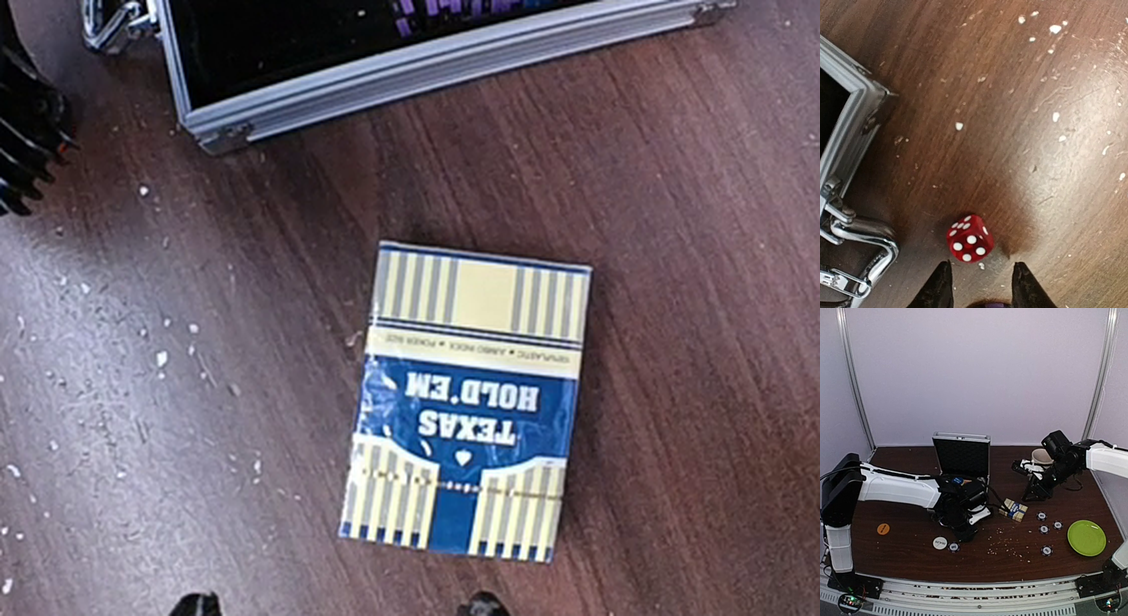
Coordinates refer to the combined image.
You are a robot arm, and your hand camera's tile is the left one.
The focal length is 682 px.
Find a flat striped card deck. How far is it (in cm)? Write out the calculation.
Position in the image: (468, 398)
Edge pixels: (445, 551), (486, 257)
Apparent size = √((486 − 445)² + (551 − 257)²) = 297 px
Real size ≈ 8.9 cm
Depth = focal length × real size / apparent size = 682 × 8.9 / 297 = 20.4 cm
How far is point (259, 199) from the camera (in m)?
0.237
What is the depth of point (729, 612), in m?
0.186
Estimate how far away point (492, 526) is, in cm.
18.7
